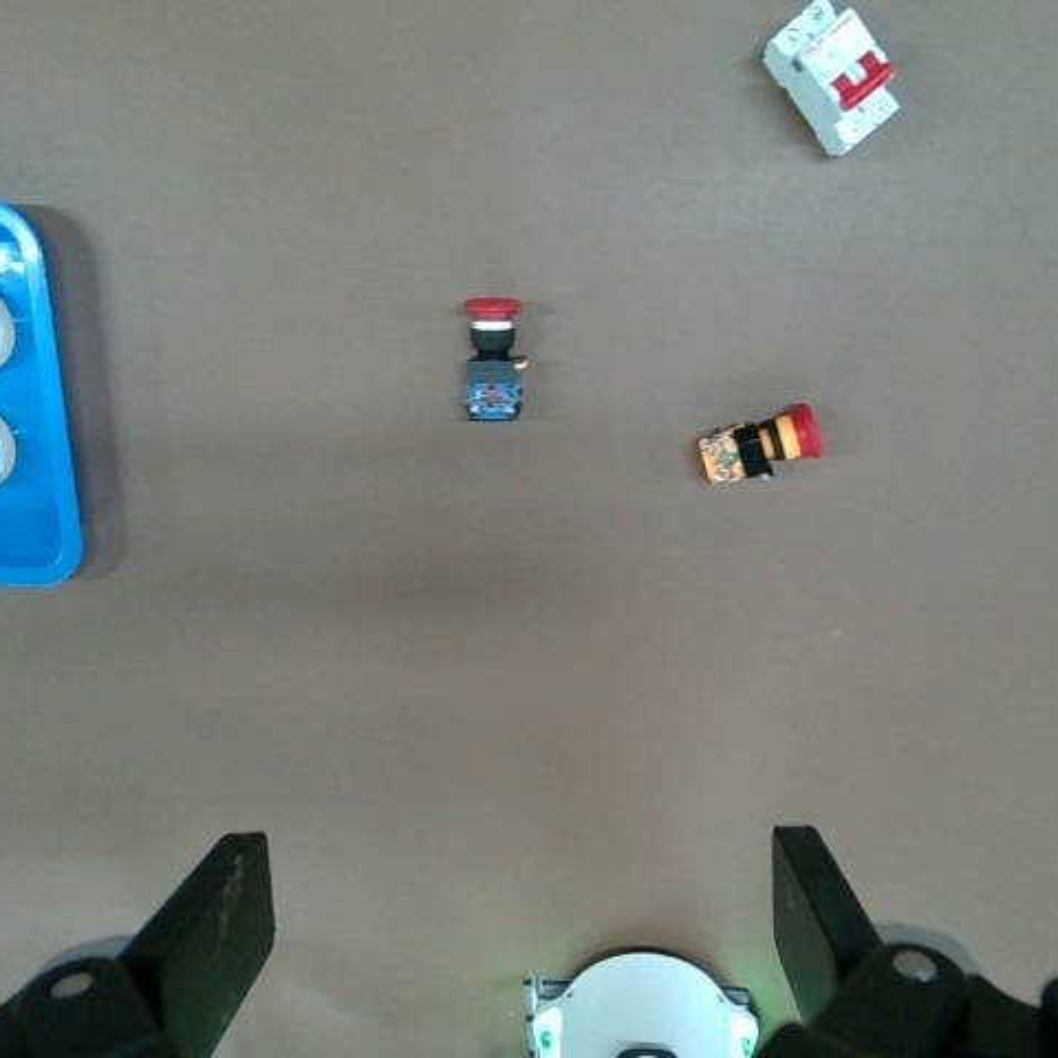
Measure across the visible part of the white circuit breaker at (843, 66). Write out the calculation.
True span ≈ 5.6 cm
Edges: (794, 102), (877, 43)
Span in the image = √((877 - 794)² + (102 - 43)²) = 102 px
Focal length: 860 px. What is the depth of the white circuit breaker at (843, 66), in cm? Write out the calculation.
Distance = focal length · true span / span in the image = 860 · 5.6 / 102 = 47.2 cm
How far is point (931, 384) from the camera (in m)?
0.57
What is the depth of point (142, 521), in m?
0.63
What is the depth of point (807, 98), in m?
0.50
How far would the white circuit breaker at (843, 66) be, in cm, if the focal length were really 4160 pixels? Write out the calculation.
Distance = focal length · true span / span in the image = 4160 · 5.6 / 102 = 228.4 cm
